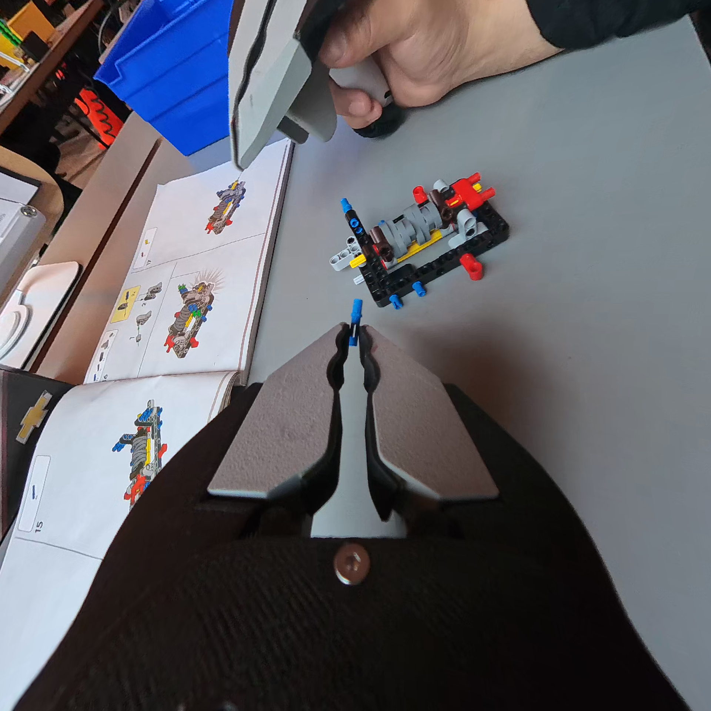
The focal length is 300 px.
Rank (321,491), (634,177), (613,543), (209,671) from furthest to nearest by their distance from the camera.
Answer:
(634,177)
(613,543)
(321,491)
(209,671)

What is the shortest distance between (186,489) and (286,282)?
19.6 cm

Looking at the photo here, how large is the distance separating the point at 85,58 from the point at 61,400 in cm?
206.4

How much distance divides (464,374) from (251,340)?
0.152 metres

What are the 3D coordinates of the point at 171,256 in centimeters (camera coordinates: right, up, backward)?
(-19.1, 10.2, -31.0)

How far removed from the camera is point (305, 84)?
0.571ft

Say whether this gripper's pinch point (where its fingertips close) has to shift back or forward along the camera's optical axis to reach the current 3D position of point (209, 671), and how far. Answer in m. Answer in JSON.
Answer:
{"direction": "back", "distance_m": 0.113}

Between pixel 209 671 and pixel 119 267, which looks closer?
pixel 209 671

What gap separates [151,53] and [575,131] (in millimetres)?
392

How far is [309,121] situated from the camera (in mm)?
185

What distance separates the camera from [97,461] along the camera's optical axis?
227 mm

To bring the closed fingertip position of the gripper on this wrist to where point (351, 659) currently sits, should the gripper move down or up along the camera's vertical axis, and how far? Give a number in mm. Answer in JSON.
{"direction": "down", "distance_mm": 56}

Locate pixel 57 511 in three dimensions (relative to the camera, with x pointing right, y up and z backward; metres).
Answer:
(-0.224, -0.117, -0.225)

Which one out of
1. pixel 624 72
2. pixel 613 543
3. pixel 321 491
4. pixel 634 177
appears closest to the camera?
pixel 321 491

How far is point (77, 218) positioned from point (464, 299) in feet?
2.011

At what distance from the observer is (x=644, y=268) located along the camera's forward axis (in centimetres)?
14.7

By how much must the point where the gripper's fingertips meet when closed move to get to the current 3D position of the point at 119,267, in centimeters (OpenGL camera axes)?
(-28.0, 9.0, -20.2)

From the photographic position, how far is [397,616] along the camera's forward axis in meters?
0.044

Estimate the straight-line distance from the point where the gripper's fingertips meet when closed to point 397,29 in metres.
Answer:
0.184

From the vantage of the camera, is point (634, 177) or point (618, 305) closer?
point (618, 305)

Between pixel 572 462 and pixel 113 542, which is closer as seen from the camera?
pixel 113 542

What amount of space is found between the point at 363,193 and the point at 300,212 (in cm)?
6.0

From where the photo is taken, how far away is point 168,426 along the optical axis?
21.1cm

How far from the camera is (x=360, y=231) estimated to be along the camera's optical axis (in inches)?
7.52

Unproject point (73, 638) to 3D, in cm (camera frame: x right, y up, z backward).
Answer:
(-4.2, -4.3, -4.5)

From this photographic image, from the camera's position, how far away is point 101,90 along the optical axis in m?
1.514

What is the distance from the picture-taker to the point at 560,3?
0.613 feet
